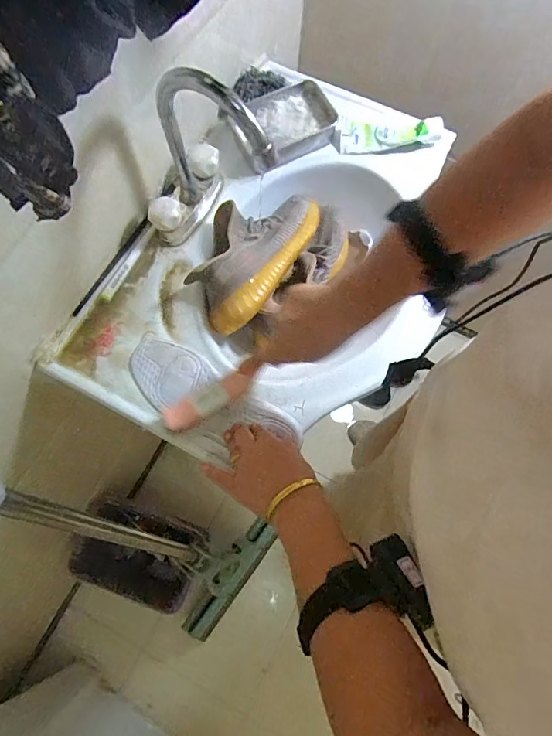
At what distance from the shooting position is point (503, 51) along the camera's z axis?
0.675 m

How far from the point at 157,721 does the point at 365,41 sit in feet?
4.964

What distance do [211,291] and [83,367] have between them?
0.190m

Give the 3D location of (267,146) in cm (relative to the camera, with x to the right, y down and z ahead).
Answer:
(-0.9, -21.9, 42.8)

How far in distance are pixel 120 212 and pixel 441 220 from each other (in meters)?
0.405

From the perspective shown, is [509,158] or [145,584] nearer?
[509,158]

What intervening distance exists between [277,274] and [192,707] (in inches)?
43.21

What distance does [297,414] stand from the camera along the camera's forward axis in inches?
21.02

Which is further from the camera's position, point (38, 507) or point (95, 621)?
point (95, 621)

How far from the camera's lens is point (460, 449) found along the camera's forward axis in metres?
0.257

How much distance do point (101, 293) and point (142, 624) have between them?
918 millimetres

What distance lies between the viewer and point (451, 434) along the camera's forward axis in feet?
0.884

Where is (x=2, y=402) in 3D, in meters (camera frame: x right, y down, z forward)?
(-0.337, 0.042, 0.532)

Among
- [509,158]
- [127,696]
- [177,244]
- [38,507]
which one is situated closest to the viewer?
[509,158]

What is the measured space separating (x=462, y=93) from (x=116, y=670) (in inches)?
57.37

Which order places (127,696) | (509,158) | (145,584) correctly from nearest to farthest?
(509,158) → (145,584) → (127,696)

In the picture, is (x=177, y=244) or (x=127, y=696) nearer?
(x=177, y=244)

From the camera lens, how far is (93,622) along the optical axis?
1070 mm

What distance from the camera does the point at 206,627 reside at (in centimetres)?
105.5

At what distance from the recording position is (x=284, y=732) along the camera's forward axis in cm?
107.2

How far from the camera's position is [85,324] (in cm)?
57.1

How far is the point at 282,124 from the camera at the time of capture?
0.661 m

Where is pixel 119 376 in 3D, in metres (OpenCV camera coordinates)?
(-0.199, 0.010, 0.548)
